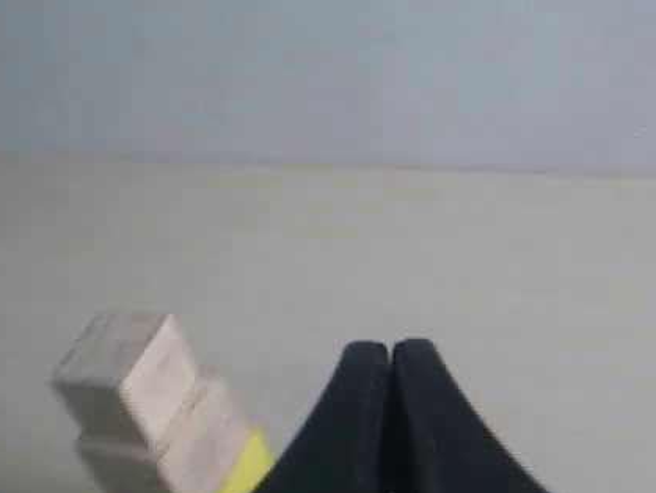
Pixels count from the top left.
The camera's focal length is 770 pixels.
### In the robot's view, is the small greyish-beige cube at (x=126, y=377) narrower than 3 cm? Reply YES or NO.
NO

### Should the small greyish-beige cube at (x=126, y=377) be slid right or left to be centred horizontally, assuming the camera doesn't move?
right

